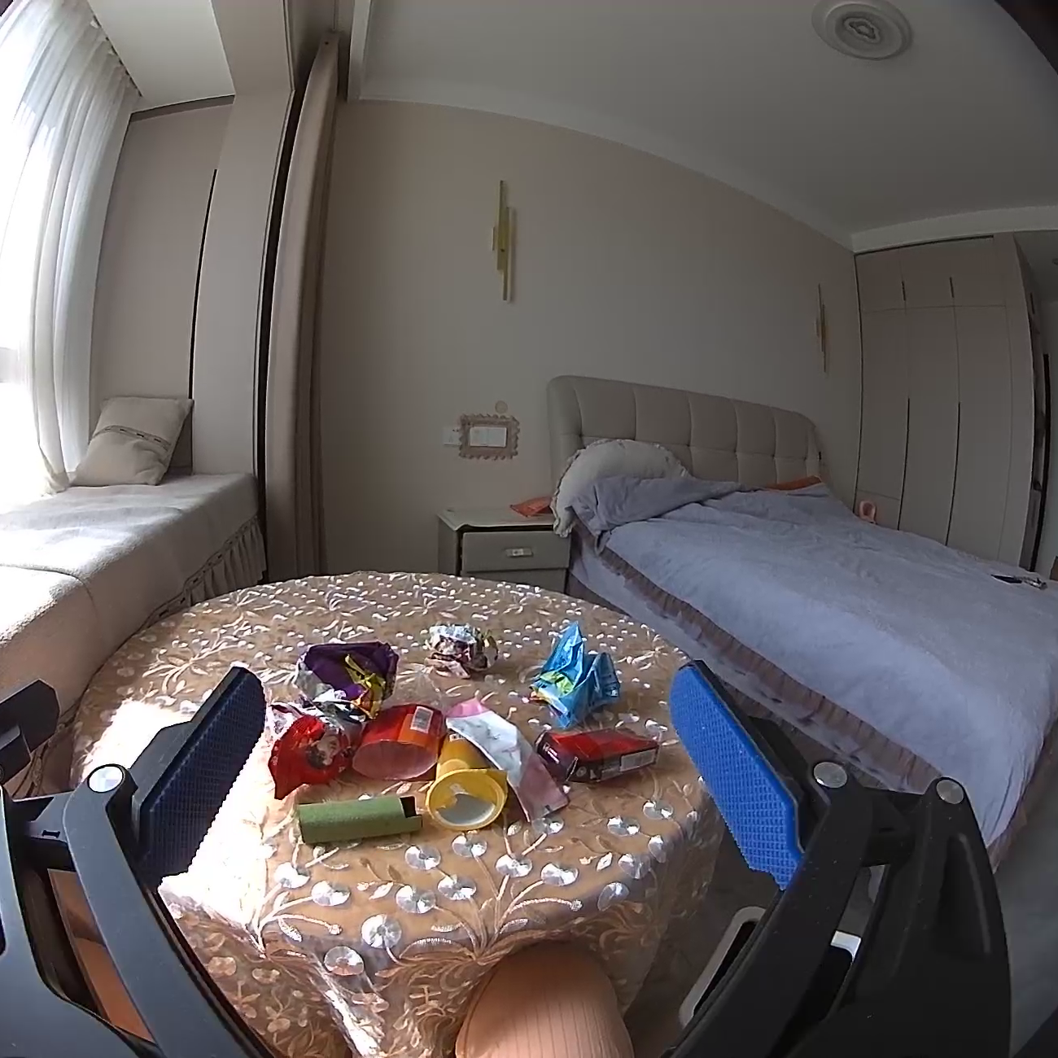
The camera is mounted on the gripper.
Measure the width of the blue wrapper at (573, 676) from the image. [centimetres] Around 7.6 centimetres.
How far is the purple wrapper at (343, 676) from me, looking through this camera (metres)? Around 0.407 metres.
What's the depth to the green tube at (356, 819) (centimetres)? Around 30.1 centimetres.
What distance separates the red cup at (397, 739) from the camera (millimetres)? Around 369 millimetres.
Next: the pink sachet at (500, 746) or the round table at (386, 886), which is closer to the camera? The round table.
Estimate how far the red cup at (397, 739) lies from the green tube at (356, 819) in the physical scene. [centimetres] Around 8.0 centimetres.
